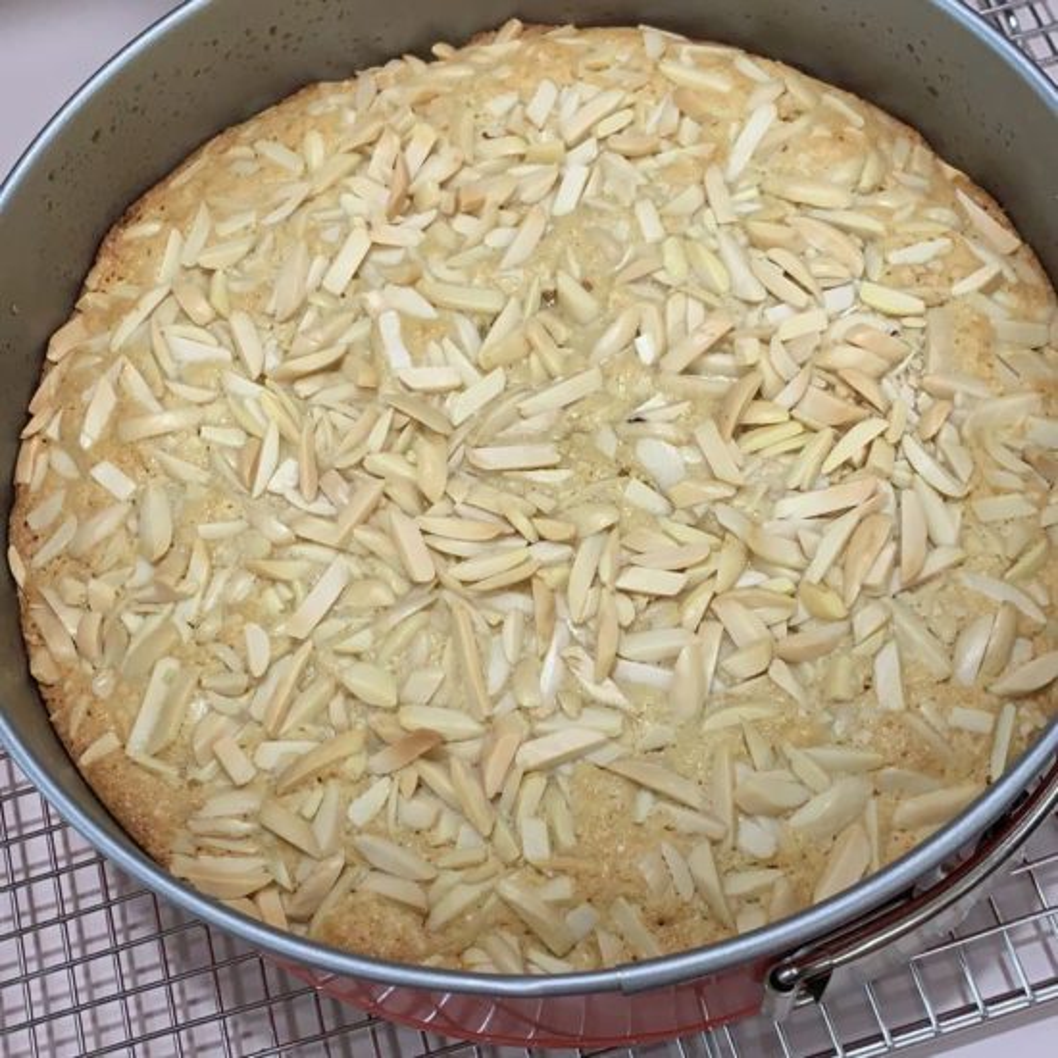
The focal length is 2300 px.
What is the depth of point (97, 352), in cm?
55.4
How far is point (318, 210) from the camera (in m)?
0.56
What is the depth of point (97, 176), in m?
0.57
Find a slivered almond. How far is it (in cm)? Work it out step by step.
Location: (320, 601)
Endpoints: (293, 635), (345, 562)
Size in the image = √((345 − 293)² + (635 − 562)²) = 90 px
Actual size ≈ 2.0 cm
Depth = focal length × actual size / size in the image = 2300 × 2.0 / 90 = 51.1 cm
